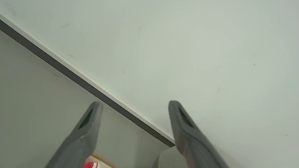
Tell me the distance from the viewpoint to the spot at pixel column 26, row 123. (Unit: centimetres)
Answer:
46.3 centimeters
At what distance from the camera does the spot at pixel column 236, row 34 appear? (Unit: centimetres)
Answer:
60.6 centimeters
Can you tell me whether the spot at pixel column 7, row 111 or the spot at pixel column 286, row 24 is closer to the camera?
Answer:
The spot at pixel column 7, row 111
